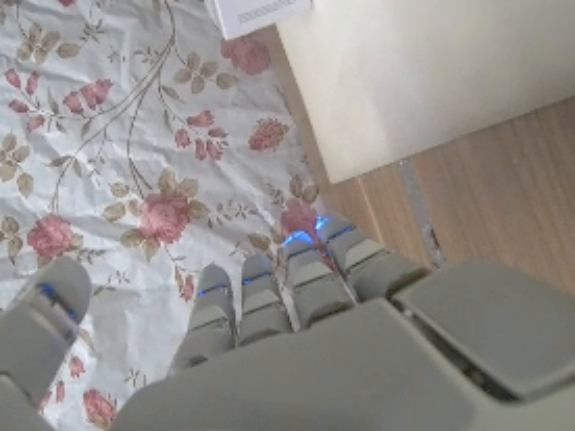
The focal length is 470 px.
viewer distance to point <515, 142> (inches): 6.9
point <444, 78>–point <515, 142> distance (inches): 1.6
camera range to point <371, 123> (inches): 11.5
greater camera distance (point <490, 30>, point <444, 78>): point <444, 78>
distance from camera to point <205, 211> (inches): 20.1
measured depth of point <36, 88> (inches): 19.2
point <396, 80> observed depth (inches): 9.4
